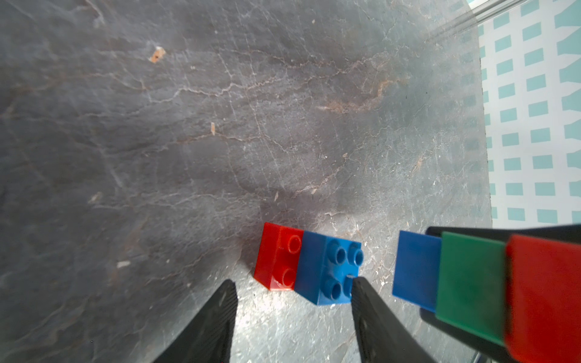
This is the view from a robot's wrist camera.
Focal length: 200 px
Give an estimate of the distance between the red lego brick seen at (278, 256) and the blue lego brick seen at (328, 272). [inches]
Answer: 1.1 inches
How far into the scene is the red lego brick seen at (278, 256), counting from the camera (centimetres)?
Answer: 11.0 centimetres
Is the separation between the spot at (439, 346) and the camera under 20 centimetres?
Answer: nope
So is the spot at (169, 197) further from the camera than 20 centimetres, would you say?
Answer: nope
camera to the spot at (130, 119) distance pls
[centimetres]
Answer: 9.0 centimetres
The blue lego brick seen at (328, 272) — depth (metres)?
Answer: 0.105 metres
